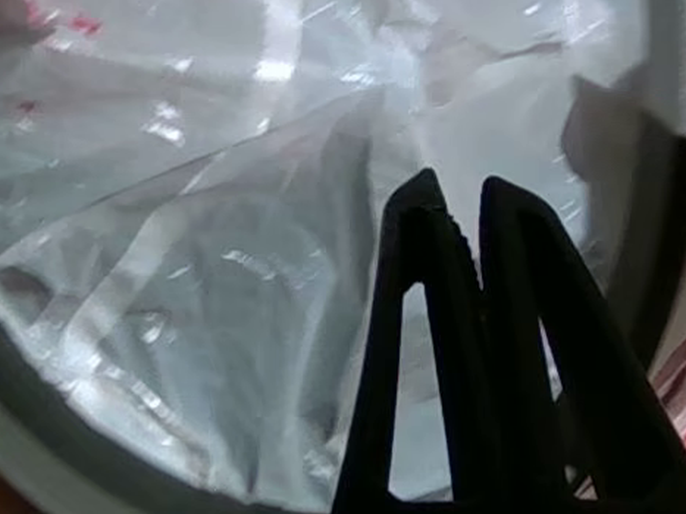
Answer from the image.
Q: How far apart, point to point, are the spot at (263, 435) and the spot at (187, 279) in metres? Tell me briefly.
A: roughly 0.043 m
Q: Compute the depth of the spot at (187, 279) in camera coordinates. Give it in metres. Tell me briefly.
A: I'd say 0.235 m.
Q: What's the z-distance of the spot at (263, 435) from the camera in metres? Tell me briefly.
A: Looks like 0.220 m.
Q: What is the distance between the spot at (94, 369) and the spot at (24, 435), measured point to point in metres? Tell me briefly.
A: It's about 0.025 m.
